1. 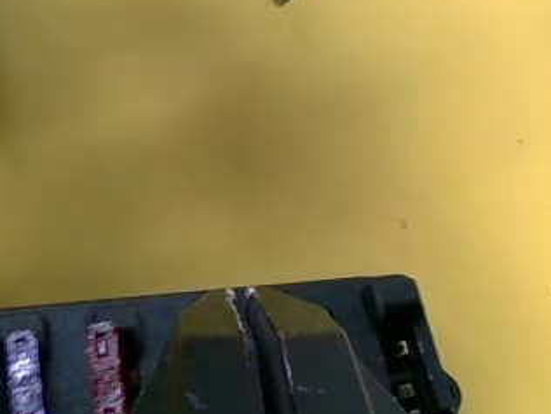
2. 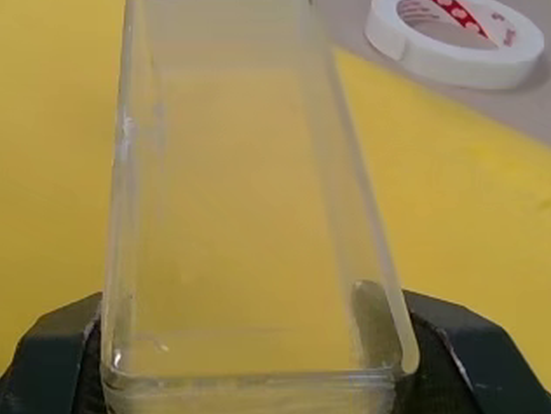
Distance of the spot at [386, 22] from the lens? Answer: Estimated at 0.430 m.
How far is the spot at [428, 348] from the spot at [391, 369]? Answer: Looks like 0.006 m.
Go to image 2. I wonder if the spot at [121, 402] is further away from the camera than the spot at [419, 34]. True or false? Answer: false
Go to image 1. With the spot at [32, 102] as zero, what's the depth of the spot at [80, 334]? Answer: That's about -0.041 m.
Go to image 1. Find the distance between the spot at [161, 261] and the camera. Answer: 0.145 m from the camera.
